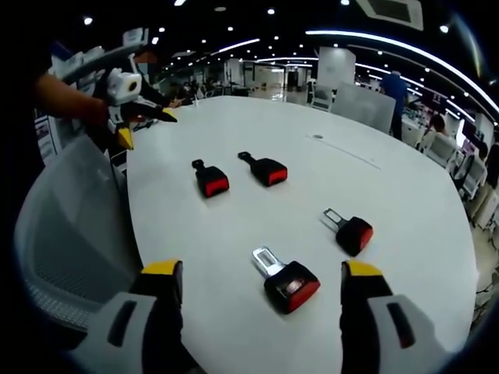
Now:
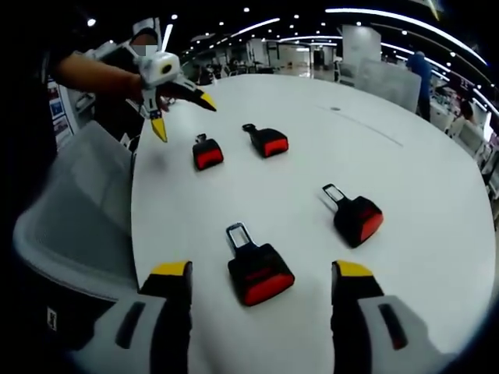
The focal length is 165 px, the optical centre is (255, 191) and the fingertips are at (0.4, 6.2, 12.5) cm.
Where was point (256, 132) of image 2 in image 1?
[255, 162]
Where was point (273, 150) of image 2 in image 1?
[275, 180]
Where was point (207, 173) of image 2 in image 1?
[215, 201]
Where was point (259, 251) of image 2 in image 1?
[288, 267]
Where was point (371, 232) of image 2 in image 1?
[365, 243]
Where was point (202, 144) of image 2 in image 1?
[205, 172]
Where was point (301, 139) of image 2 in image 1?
[294, 168]
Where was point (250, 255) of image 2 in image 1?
[283, 271]
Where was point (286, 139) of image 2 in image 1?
[286, 169]
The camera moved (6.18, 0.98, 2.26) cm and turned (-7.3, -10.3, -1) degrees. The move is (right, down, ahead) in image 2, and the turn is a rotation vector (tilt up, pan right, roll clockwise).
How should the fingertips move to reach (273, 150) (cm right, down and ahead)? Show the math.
In image 1: (275, 180)
Lens distortion: small
Without the rotation = (275, 180) rotated by (7.3, 10.3, 1) degrees = (307, 158)
Disparity in x = 307 - 273 = 34 px
Pixels from centre = 307 - 255 = 52 px
Depth = (focal length × move right - pixels from centre × move ahead) / disparity = (165 × 6.18 - 52 × 2.26) / 34 = (1019.7 - 117.52) / 34 = 902.18 / 34 = 26.5 cm
Right of the camera = (x - centre x) × depth / focal length = (273 - 255) × 26.5 / 165 = 2.9 cm
Down from the camera = (y - centre y) × depth / focal length = (150 - 191) × 26.5 / 165 = -6.6 cm
Offset = (right, down, depth) - fingertips = (2.9, -6.6, 26.5) - (0.4, 6.2, 12.5) = (2.5, -12.8, 14.0) cm
Between the fingers? no
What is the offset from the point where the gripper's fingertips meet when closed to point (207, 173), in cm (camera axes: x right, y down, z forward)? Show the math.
In image 1: (215, 201)
Lens distortion: small
Without the rotation = (215, 201) rotated by (7.3, 10.3, 1) degrees = (245, 179)
Disparity in x = 245 - 207 = 38 px
Pixels from centre = 245 - 255 = -10 px
Depth = (focal length × move right - pixels from centre × move ahead) / disparity = (165 × 6.18 - (-10) × 2.26) / 38 = (1019.7 - (-22.6)) / 38 = 1042.3 / 38 = 27.4 cm
Right of the camera ≈ -8.4 cm
Down from the camera ≈ -3.1 cm
Offset = (right, down, depth) - fingertips = (-8.4, -3.1, 27.4) - (0.4, 6.2, 12.5) = (-8.8, -9.3, 14.9) cm
Between the fingers? no
